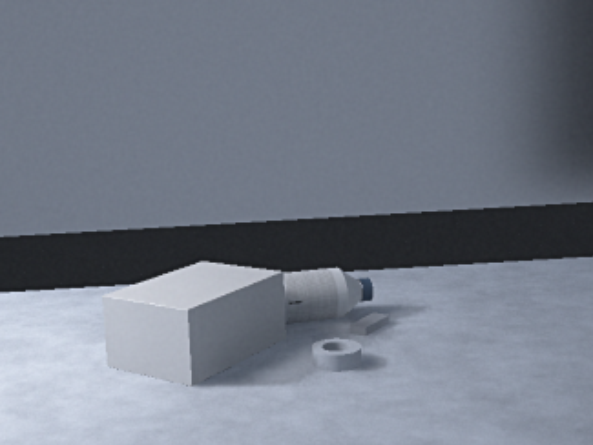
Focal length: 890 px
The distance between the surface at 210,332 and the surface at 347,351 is 149 mm.
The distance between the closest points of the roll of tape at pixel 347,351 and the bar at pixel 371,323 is 72 mm.
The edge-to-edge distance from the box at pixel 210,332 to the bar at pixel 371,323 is 78 mm.
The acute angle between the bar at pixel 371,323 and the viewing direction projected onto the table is 34 degrees.
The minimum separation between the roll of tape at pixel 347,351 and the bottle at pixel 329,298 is 104 mm.
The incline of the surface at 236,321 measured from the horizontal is 90 degrees.
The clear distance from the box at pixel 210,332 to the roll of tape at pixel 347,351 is 68 mm.
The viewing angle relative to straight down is 79 degrees.
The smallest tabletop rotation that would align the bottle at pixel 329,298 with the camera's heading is 72 degrees.
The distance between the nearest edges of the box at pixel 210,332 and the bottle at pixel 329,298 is 18 mm.
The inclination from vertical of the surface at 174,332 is 0 degrees.
